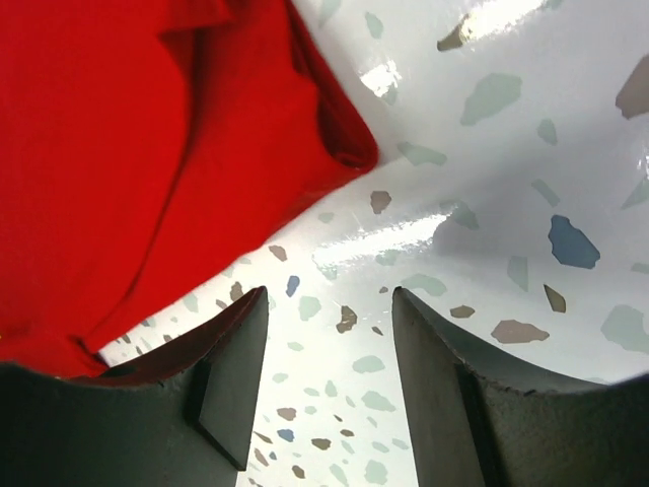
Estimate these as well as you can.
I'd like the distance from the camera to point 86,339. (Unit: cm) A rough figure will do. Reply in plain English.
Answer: Estimated at 39 centimetres.
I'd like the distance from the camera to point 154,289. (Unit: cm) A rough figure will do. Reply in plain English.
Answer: Estimated at 28 centimetres.
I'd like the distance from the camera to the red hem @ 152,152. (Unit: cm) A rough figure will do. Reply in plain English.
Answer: Estimated at 21 centimetres.
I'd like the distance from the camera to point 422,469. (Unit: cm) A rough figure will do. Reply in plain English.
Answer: Estimated at 10 centimetres.
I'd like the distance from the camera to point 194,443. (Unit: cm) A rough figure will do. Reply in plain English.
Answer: Estimated at 7 centimetres.
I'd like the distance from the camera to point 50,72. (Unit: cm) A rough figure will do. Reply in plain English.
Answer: Estimated at 23 centimetres.
